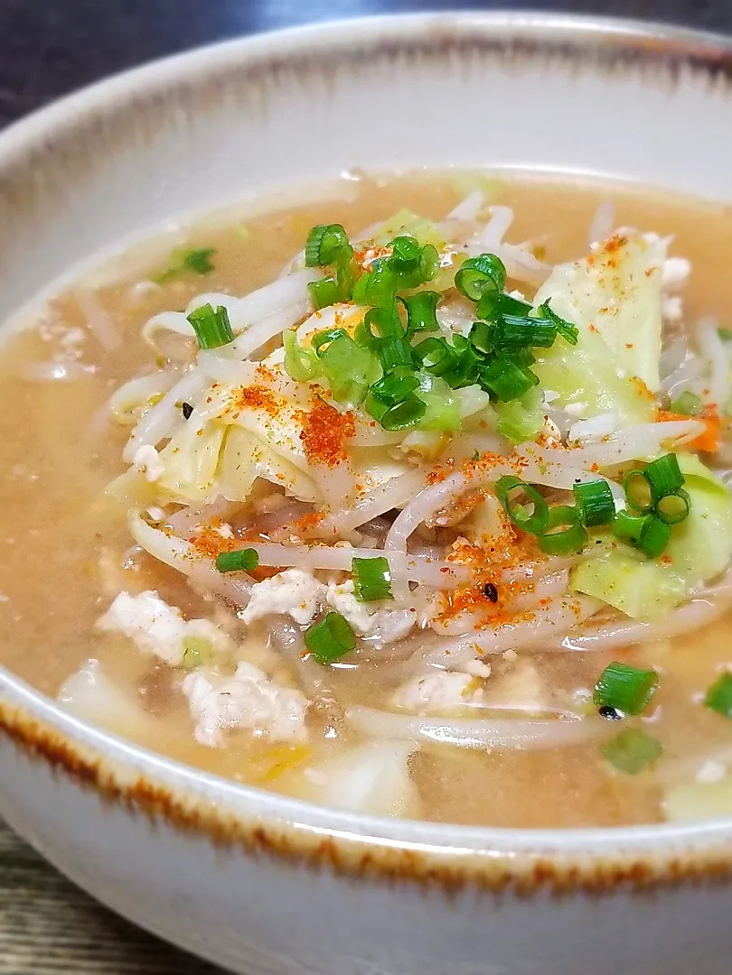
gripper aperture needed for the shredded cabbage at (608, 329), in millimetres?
25
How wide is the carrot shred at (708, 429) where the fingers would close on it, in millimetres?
8
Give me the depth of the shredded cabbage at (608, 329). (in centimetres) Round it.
28
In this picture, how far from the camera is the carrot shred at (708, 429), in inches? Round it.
11
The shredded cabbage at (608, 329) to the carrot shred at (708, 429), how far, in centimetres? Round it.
3
